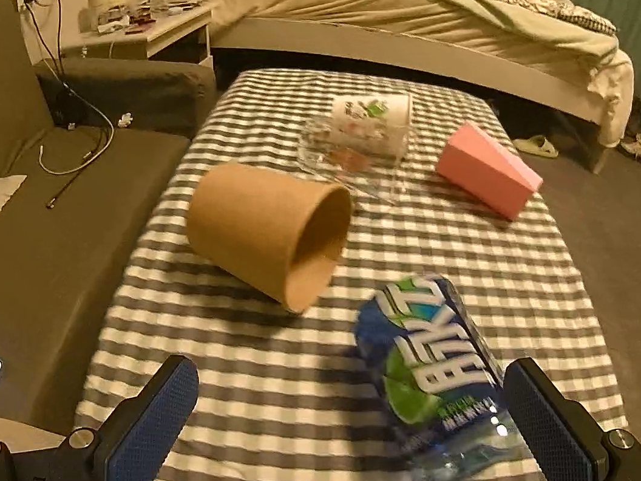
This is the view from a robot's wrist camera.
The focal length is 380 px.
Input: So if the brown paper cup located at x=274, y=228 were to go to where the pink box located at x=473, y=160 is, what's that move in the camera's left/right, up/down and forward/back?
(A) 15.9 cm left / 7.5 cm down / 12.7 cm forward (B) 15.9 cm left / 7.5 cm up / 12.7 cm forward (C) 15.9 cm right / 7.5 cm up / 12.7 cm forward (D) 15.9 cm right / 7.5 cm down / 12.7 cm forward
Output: C
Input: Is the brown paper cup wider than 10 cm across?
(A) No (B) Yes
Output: A
